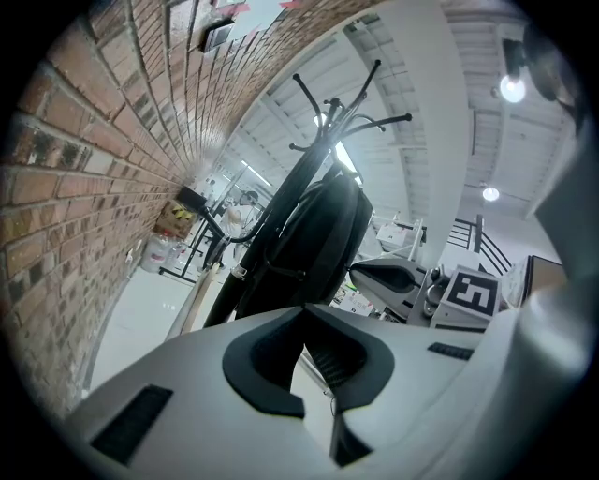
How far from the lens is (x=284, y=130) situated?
2058mm

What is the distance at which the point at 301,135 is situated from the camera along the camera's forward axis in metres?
2.016

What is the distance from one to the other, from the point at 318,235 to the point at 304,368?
1654 mm

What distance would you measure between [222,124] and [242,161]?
97.34 inches

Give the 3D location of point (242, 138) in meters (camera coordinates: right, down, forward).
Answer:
(-1.263, -2.220, 2.606)

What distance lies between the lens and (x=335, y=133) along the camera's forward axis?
12.91 inches

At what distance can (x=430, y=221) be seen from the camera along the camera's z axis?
1968 mm

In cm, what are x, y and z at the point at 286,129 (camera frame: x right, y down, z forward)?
(-21.1, -173.0, 191.0)

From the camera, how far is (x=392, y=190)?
6.617ft

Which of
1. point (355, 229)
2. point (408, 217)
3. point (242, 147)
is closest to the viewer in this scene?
point (355, 229)

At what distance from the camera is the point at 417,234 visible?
1165mm

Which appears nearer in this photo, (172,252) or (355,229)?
(355,229)

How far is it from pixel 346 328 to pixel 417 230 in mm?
1674

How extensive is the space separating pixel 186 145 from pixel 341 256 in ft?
3.670

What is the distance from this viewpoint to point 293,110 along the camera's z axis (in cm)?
161.6

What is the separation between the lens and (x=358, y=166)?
2.005 meters

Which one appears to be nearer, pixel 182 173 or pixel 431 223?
pixel 182 173

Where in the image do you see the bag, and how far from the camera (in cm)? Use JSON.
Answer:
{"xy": [318, 245], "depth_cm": 25.1}
